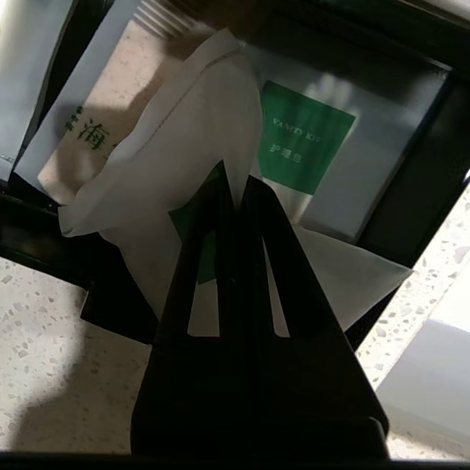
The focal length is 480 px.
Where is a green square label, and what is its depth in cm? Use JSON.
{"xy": [305, 128], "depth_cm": 14.6}
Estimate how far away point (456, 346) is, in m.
0.319
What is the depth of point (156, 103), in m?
0.132
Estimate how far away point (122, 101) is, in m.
0.152
